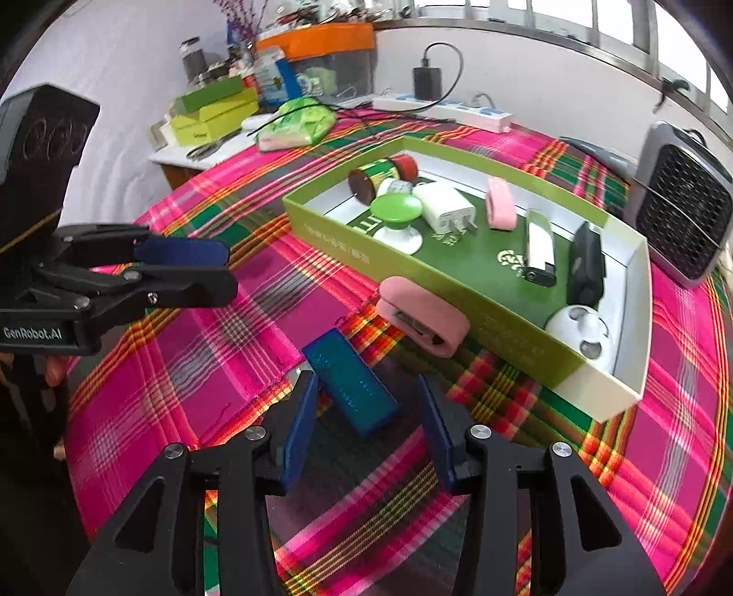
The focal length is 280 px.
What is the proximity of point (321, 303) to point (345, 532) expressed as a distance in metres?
0.12

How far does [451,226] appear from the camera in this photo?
7.25 inches

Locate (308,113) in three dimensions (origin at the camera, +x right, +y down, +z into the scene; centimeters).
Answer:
(-8.2, -28.0, 33.2)

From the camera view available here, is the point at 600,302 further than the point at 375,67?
No

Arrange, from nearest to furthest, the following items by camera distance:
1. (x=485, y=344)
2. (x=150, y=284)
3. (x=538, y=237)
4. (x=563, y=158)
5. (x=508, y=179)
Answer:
(x=150, y=284), (x=485, y=344), (x=538, y=237), (x=508, y=179), (x=563, y=158)

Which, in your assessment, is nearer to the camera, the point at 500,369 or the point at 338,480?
the point at 338,480

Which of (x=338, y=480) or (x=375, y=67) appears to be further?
(x=375, y=67)

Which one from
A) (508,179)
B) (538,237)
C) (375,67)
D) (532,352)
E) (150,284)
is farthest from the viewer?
(375,67)

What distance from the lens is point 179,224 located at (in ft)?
0.86

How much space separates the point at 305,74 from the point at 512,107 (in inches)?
18.87

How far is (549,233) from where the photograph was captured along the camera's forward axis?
16.8 cm

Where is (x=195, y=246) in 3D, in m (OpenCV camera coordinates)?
(-0.096, -0.035, 0.137)

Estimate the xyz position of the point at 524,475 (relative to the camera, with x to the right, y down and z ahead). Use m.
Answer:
(0.045, 0.047, 0.060)

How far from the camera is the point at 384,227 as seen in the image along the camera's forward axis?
19.5 cm

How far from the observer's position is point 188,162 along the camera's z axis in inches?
18.10

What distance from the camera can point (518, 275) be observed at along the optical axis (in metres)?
0.16

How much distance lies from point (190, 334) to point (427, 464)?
0.16 meters

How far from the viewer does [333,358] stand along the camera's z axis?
0.430ft

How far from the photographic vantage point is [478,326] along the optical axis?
0.415ft

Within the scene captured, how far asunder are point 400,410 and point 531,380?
0.07 meters

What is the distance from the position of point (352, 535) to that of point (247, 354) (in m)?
0.11

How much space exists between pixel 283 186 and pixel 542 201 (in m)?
0.25

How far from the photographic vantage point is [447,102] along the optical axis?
383 mm
